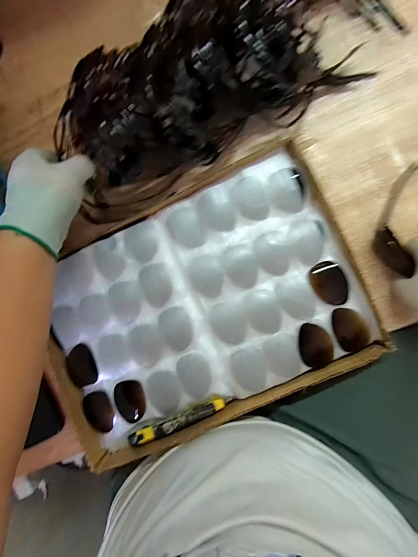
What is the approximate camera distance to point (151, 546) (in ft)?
0.879

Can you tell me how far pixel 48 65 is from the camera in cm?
46.2

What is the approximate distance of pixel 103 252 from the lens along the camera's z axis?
1.371 feet

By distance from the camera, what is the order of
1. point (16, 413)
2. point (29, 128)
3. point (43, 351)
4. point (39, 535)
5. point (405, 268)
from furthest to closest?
point (39, 535) > point (29, 128) > point (405, 268) > point (43, 351) > point (16, 413)

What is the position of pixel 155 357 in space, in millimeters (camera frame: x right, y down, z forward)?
(-76, 113, 414)

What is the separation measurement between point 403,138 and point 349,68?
0.414 ft

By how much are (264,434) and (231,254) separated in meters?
0.232

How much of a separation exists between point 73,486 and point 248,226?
83.2 centimetres

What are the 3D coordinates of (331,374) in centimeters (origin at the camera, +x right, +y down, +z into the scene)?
(15.6, 12.3, 36.8)

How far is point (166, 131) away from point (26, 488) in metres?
0.619

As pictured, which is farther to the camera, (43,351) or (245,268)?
(245,268)

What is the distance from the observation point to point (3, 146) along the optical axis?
491mm

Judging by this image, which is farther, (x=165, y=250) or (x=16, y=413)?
(x=165, y=250)

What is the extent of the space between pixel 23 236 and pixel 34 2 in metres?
0.488

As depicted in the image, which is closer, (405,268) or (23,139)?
(405,268)

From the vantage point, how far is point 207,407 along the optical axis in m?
0.394

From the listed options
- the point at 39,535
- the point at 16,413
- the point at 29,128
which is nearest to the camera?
the point at 16,413

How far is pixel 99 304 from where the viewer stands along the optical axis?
420 millimetres

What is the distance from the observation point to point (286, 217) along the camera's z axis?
397mm

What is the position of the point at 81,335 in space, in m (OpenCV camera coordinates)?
(-0.186, 0.083, 0.421)

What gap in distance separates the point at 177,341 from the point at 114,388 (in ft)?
0.365

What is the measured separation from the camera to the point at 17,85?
0.469 meters

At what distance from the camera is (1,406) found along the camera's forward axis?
0.240 metres
